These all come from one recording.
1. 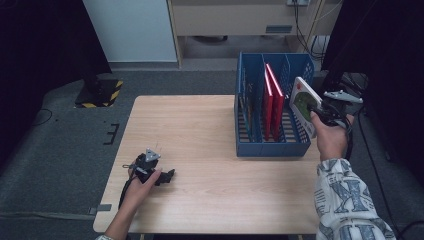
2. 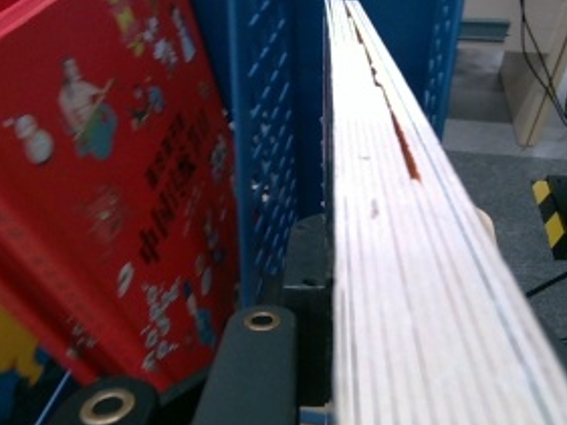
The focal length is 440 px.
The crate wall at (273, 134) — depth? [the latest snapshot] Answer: roughly 241 millimeters
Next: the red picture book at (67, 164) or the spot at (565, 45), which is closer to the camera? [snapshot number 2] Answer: the red picture book at (67, 164)
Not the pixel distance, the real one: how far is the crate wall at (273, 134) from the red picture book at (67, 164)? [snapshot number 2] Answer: roughly 120 millimeters
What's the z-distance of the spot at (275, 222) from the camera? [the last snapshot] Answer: roughly 264 millimeters
